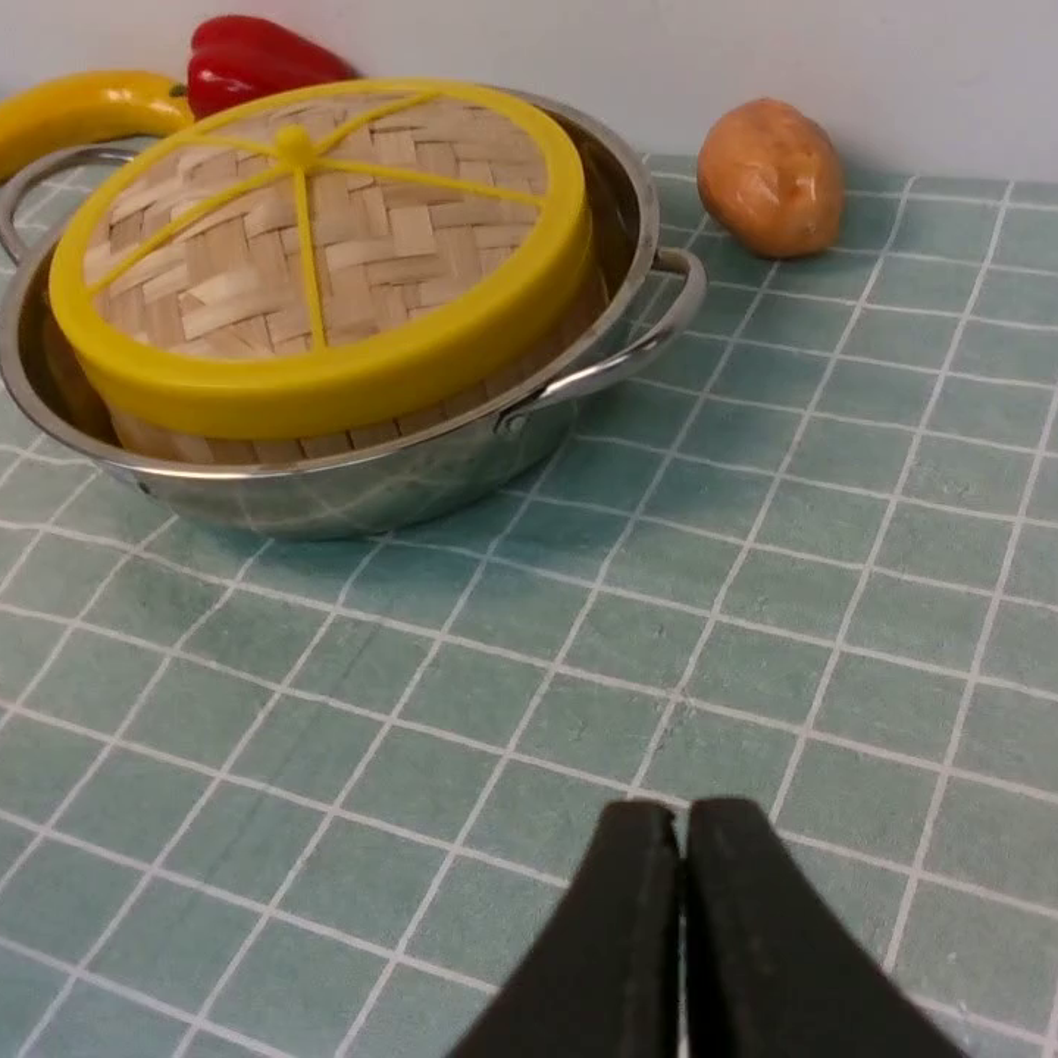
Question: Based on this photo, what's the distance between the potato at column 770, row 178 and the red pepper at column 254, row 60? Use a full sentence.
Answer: A straight line from the potato at column 770, row 178 to the red pepper at column 254, row 60 would be 31 centimetres long.

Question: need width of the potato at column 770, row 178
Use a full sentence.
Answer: To grasp the potato at column 770, row 178, the gripper must open about 7 centimetres.

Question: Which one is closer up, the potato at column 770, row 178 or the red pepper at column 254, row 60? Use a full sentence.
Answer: Of the potato at column 770, row 178 and the red pepper at column 254, row 60, the camera is closer to the potato.

